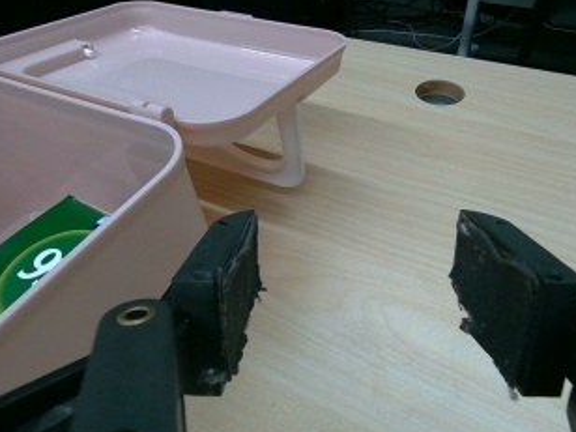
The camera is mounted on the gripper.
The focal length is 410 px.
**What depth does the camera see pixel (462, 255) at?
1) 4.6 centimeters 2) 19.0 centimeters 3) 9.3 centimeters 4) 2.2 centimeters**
3) 9.3 centimeters

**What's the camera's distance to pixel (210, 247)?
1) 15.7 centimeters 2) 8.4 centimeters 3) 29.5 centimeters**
2) 8.4 centimeters

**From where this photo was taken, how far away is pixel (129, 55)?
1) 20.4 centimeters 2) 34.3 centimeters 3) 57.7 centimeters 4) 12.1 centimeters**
2) 34.3 centimeters

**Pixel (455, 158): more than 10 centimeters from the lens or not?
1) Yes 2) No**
1) Yes

